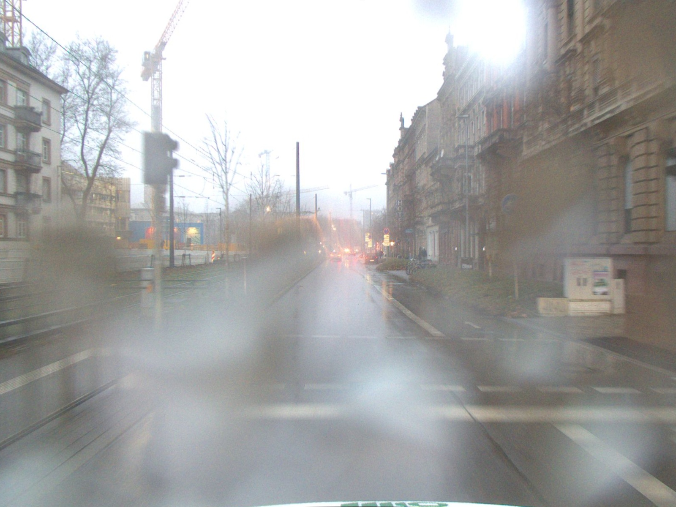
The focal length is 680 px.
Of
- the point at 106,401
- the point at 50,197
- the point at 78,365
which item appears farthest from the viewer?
the point at 50,197

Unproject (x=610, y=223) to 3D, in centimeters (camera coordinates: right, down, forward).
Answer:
(1062, -113, 2628)

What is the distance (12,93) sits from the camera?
52364 millimetres

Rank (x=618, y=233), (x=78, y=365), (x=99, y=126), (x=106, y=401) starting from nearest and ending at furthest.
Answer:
(x=78, y=365) → (x=106, y=401) → (x=618, y=233) → (x=99, y=126)

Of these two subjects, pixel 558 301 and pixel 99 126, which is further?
pixel 99 126

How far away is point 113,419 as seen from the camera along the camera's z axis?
20.7ft

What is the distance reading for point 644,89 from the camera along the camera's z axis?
2223 centimetres

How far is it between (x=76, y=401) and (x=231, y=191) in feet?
47.3

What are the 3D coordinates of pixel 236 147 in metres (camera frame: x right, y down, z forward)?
(-2.93, -2.93, 19.82)

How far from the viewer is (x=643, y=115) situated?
23128 mm

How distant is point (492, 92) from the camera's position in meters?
18.3

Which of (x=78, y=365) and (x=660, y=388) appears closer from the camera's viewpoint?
(x=78, y=365)

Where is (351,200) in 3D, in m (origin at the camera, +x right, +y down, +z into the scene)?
(1.31, -4.77, 64.91)

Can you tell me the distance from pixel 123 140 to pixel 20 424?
6653 cm

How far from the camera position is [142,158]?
10027 millimetres

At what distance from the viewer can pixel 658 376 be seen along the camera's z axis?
869cm

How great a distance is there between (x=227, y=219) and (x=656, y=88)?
1393cm

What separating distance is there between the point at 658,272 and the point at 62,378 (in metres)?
21.0

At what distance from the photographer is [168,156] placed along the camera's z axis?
33.6 feet

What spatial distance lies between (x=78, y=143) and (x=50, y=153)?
725cm

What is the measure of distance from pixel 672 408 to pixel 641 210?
1854cm

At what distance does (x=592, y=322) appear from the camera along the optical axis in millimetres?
17615

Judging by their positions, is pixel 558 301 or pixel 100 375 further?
pixel 558 301
